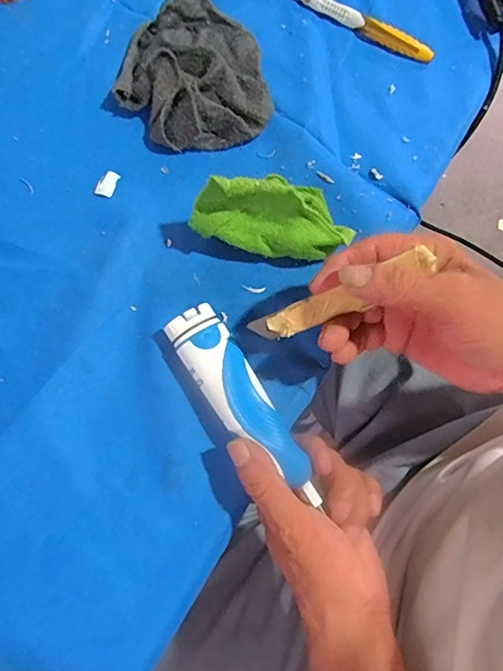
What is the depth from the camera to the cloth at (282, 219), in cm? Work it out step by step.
Opposite edges: (197, 195), (350, 242)
Real size across the view ≈ 10.8 cm
Apparent size = √((350 − 197)² + (242 − 195)²) = 160 px
Focal length ≈ 470 px
Depth = focal length × real size ÷ apparent size = 470 × 10.8 ÷ 160 = 31.7 cm
